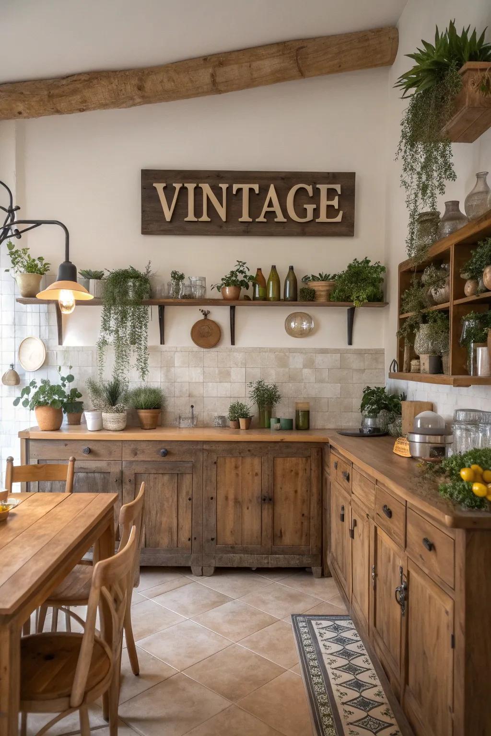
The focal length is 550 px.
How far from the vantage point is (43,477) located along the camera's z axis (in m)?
3.18

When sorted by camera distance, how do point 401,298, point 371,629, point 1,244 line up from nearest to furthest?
point 371,629
point 401,298
point 1,244

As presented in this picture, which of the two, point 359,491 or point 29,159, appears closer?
point 359,491

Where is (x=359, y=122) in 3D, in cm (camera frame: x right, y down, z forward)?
(96, -205, 461)

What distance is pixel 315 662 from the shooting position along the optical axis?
2863 millimetres

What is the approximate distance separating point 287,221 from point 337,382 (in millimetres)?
1409

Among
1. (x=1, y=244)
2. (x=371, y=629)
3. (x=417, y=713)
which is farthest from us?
(x=1, y=244)

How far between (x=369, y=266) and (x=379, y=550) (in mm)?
2441

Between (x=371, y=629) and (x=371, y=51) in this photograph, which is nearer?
(x=371, y=629)

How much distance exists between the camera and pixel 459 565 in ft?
5.89

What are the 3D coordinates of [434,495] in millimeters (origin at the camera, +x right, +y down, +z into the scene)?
(715, 484, 2090)

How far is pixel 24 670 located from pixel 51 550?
387 mm

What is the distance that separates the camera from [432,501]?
2.00 m

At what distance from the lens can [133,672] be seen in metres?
2.75

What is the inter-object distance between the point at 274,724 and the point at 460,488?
1.36 m

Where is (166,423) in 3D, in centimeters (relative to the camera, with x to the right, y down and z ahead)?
(-66, 46, 459)

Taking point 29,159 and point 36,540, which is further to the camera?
point 29,159

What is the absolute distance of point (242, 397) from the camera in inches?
182

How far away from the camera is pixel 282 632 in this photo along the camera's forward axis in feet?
10.5

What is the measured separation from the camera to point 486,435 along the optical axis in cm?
255

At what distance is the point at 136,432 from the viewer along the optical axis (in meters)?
4.18

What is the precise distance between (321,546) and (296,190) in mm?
2845

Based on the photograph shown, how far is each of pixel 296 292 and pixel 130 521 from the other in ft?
8.78
